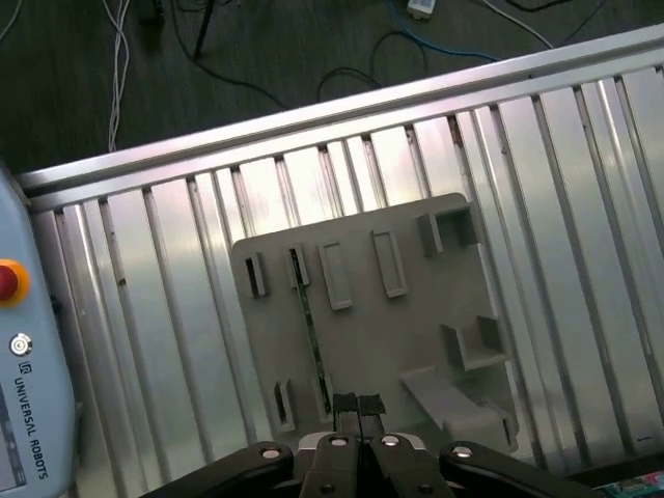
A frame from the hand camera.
I want to know how far the surface at (566, 17) is from the camera. 1.247 m
Which of these is closer to the viewer: the grey tray seen at (415, 343) or the surface at (277, 59)? the grey tray seen at (415, 343)
How far off is the surface at (524, 232) from whoever took this picture? 0.365 m
Would you say the surface at (260, 460) lies more than 0.06 m from where the camera is? Reply YES or NO. YES
Estimate the camera's range to the surface at (244, 38). 1.213 m
How far away does the surface at (528, 371) sit from the point where this was shot? 0.357 m
Could you estimate how far the surface at (597, 316) is from the camera? 0.362 m
Based on this photo, what's the distance between the surface at (597, 316) and the surface at (260, 460)? 0.361 m
